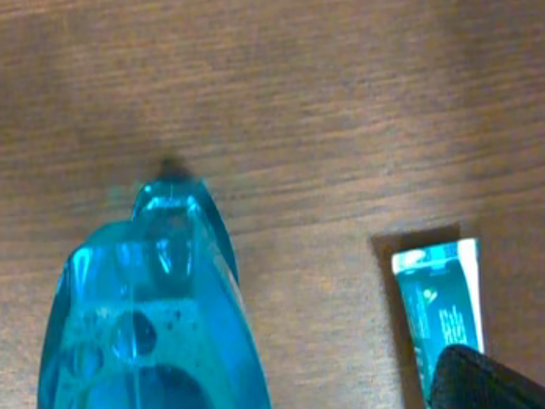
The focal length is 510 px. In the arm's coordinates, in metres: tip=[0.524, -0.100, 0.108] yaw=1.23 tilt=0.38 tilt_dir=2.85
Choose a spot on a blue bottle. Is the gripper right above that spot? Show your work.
Blue bottle: pixel (155, 408)
Where the gripper would land: (192, 375)
Error right in the picture ≈ -0.004 m
Error up in the picture ≈ 0.008 m (as if seen from straight overhead; perspective puts the point's pixel below the landing spot)
Picture right, in the arm's axes = (cos(yaw), sin(yaw)) = (cos(1.23), sin(1.23)) = (0.334, 0.942)
Picture up, in the arm's axes = (-sin(yaw), cos(yaw)) = (-0.942, 0.334)
Move = error right × picture right + error up × picture up = -0.004 × (0.334, 0.942) + 0.008 × (-0.942, 0.334) = (-0.009, -0.001) m
Target = tip + move = (0.524, -0.100) + (-0.009, -0.001) = (0.515, -0.101) m
Distance to move = √((-0.009)² + (-0.001)²) = 0.009 m
Lined up (within 0.02 m)? 0.009 < 0.02, so yes
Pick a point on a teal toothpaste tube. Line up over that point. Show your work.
Teal toothpaste tube: pixel (434, 270)
Where the gripper would land: (192, 375)
Error right in the picture ≈ 0.092 m
Error up in the picture ≈ -0.003 m
Picture right, in the arm's axes = (cos(yaw), sin(yaw)) = (cos(1.23), sin(1.23)) = (0.334, 0.942)
Picture up, in the arm's axes = (-sin(yaw), cos(yaw)) = (-0.942, 0.334)
Move = error right × picture right + error up × picture up = 0.092 × (0.334, 0.942) + (-0.003) × (-0.942, 0.334) = (0.034, 0.086) m
Target = tip + move = (0.524, -0.100) + (0.034, 0.086) = (0.558, -0.014) m
Distance to move = √(0.034² + 0.086²) = 0.092 m
Already lined up (within 0.02 m)? 0.092 ≥ 0.02, so no
